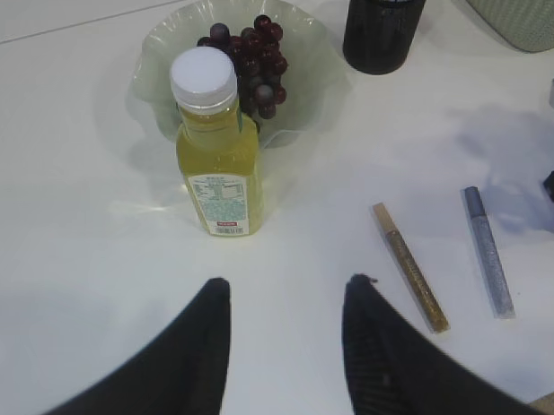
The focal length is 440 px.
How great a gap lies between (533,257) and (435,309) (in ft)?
0.385

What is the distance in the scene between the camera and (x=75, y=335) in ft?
1.305

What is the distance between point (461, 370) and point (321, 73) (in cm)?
43.5

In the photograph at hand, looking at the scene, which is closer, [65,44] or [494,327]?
[494,327]

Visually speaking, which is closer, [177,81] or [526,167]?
[177,81]

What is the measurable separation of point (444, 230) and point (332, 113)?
177 millimetres

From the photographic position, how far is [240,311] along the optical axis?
40.6cm

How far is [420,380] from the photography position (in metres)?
0.073

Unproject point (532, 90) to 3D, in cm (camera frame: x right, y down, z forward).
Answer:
(29.8, -13.6, 51.3)

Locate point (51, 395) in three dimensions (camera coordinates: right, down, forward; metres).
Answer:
(-0.187, 0.156, 0.377)

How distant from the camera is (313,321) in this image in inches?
15.79

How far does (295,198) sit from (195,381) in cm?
37.9

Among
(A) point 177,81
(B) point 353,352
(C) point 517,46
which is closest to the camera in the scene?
(B) point 353,352

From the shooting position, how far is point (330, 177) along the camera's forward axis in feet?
1.526

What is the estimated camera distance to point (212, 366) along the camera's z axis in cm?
9.5

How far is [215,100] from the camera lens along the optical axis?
268mm

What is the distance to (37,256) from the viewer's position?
0.429 meters

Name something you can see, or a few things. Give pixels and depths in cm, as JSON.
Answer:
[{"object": "bottle", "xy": [217, 152], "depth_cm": 31.3}, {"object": "gold tube", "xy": [410, 266], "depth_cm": 41.1}]
